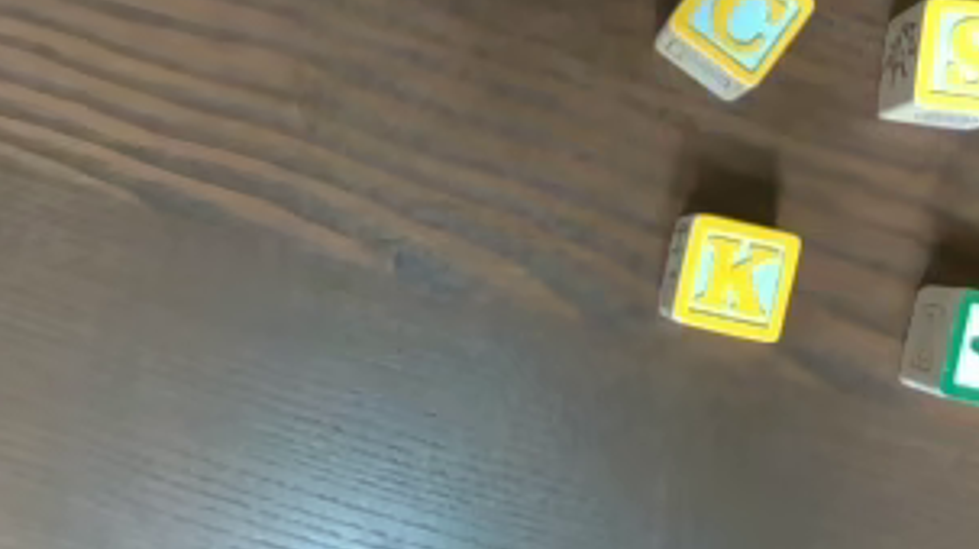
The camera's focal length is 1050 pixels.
narrower than 6.1 cm, the yellowish cube at (735, 259)? Yes or no?

Yes

